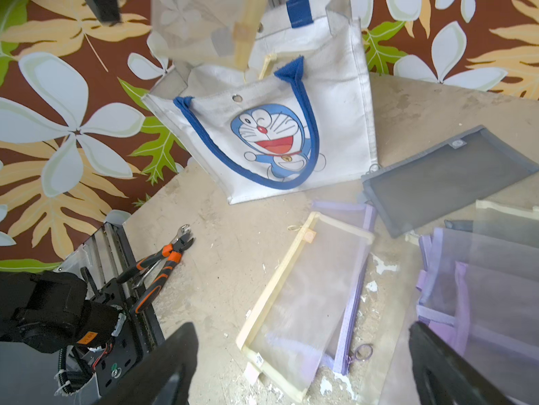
Measure the sideways offset of the purple pouches at pixel x=507, y=302 from the jaws.
Right by 205 millimetres.
Calculate the end-effector-frame translation, excluding approach, that aligns the gripper with the canvas bag at pixel x=340, y=118.
Right by 55 millimetres and up by 43 millimetres.
Fingertips to the grey pouch at pixel x=447, y=178, what's the distance?
372 millimetres.
Question for the scene: gripper goes 100 millimetres ahead in its facing direction — is the canvas bag at pixel x=340, y=118 still beyond it?
Yes.
Along the line the hand is pointing, how far ahead of the fingertips does the purple pouches at pixel x=507, y=302 lie?
104 millimetres.
